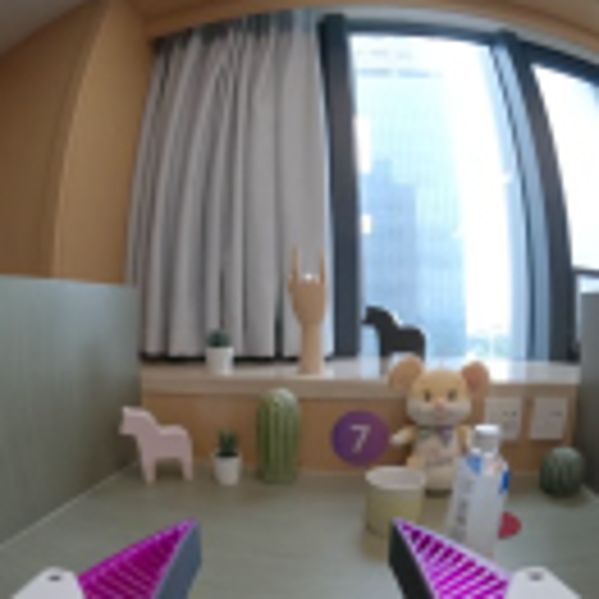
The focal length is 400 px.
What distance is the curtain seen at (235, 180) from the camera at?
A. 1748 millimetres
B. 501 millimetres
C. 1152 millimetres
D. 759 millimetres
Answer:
C
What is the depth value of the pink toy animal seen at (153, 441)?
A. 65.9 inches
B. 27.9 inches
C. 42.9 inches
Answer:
B
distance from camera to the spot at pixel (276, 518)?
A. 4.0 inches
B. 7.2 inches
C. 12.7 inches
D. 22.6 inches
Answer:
D
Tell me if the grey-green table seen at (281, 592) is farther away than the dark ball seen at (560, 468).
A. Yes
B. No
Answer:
B
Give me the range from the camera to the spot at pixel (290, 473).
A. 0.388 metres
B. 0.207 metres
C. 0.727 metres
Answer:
C
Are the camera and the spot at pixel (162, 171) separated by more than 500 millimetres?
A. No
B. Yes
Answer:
B
